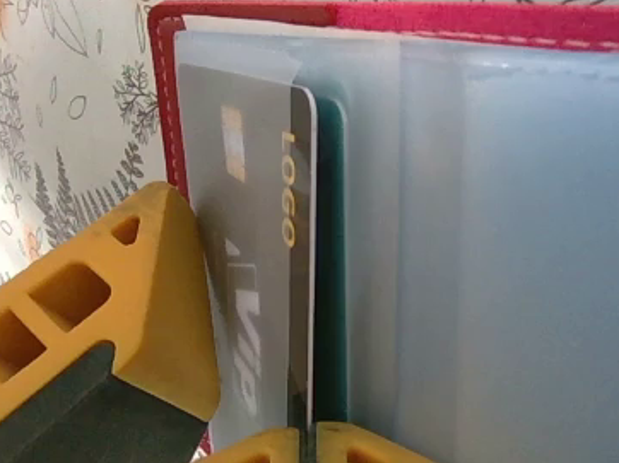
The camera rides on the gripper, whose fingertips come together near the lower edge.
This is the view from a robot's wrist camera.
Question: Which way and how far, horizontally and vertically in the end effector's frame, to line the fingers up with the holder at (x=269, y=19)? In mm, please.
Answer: left by 6 millimetres, then up by 53 millimetres

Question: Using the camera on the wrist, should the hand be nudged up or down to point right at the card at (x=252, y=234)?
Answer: up

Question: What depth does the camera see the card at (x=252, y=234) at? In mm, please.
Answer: 111 millimetres

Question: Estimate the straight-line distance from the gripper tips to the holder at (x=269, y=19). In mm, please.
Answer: 66 millimetres

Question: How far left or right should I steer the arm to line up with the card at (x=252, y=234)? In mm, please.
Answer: left by 9 millimetres

